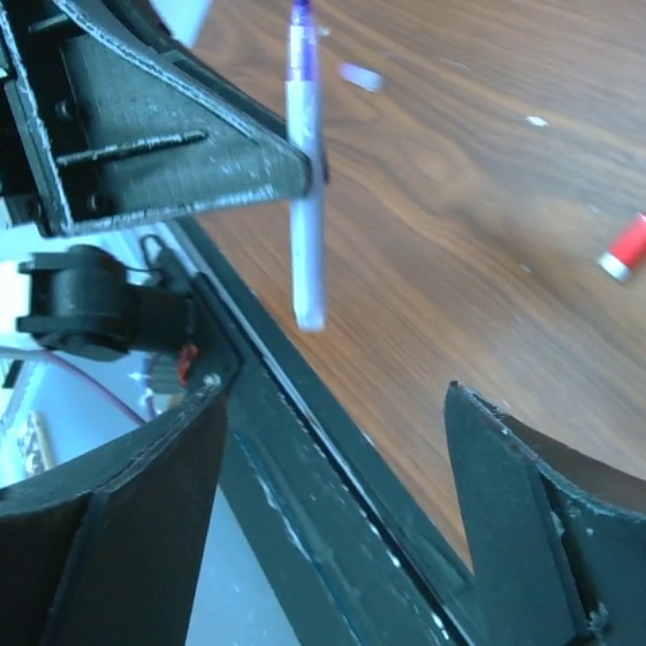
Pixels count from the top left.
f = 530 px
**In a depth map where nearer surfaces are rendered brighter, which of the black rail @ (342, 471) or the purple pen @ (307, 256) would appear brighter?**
the purple pen

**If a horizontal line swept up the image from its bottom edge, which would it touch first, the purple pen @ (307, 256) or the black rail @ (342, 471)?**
the black rail

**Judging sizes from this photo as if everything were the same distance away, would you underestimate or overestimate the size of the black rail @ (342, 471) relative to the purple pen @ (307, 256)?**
underestimate

